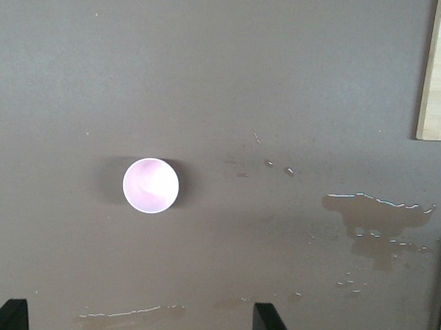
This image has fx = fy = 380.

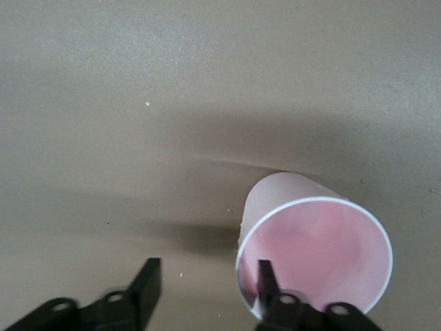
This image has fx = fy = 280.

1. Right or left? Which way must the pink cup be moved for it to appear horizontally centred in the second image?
left
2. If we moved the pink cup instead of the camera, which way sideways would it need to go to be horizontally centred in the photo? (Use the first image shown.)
right
